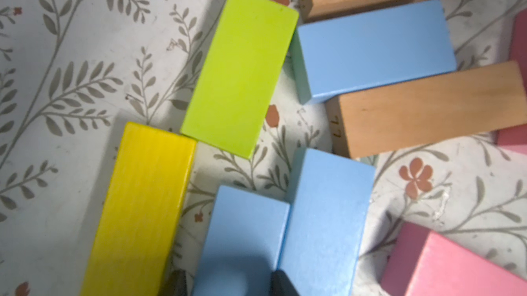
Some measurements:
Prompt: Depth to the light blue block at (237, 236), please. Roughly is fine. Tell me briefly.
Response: Estimated at 10 centimeters.

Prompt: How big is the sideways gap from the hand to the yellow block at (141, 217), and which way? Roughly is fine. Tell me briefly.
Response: Roughly 3 centimeters to the left for the yellow block at (141, 217).

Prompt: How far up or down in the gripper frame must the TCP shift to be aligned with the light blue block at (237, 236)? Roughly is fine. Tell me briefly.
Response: Nudge it 1 centimeter up.

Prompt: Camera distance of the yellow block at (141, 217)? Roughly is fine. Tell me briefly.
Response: 10 centimeters, roughly.

